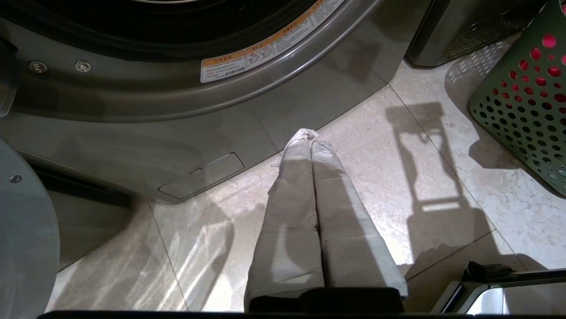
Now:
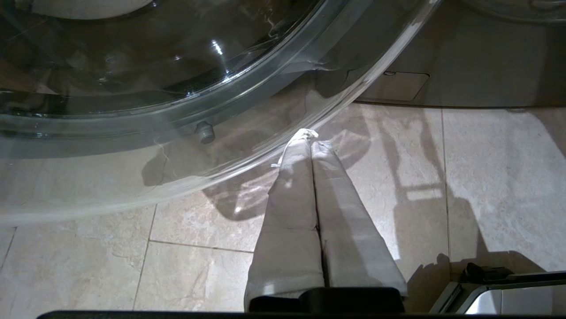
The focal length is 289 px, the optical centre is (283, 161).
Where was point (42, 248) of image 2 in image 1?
hidden
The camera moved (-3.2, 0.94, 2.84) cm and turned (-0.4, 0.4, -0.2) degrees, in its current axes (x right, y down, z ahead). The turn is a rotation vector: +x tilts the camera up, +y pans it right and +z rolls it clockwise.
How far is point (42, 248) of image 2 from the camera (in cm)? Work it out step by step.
Match in image 1: hidden, so can't triangulate
Depth by eye ≈ 67.5 cm
